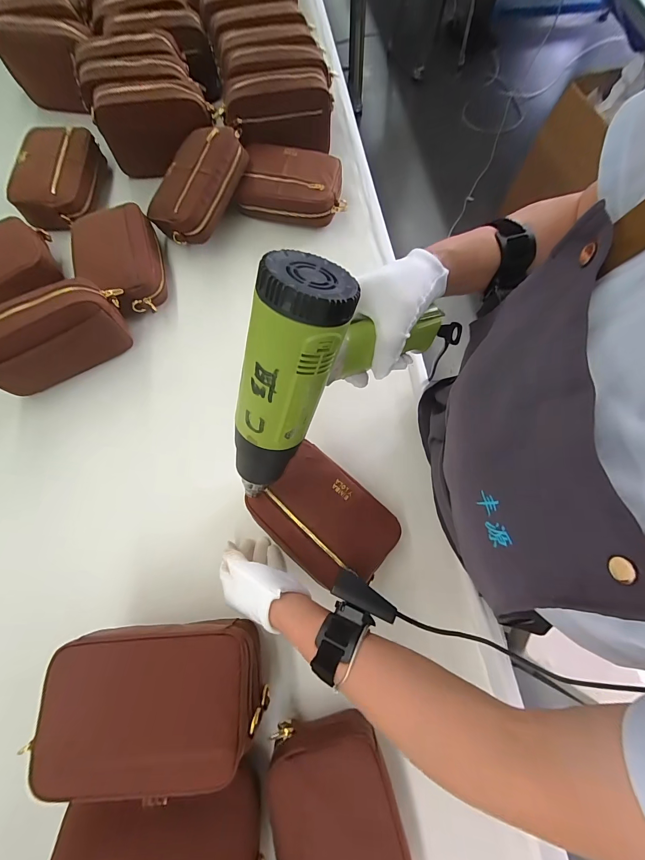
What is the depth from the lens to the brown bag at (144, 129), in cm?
60.7
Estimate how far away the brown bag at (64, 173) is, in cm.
59.6
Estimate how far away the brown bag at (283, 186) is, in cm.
62.8
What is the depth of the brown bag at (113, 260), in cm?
55.4
